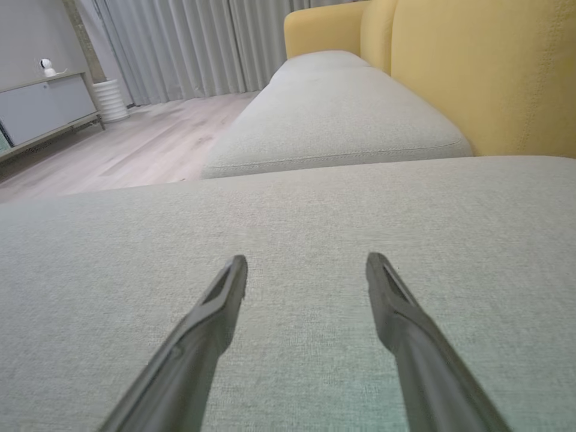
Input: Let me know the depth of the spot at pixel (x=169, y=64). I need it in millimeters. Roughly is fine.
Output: 3515 millimeters
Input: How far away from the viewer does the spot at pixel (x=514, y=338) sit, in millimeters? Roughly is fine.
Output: 153 millimeters
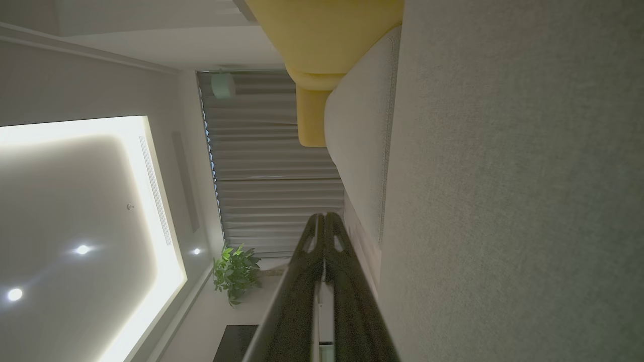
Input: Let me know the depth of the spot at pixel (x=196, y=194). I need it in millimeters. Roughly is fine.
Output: 3814 millimeters
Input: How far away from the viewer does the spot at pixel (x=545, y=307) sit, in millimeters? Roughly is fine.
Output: 128 millimeters
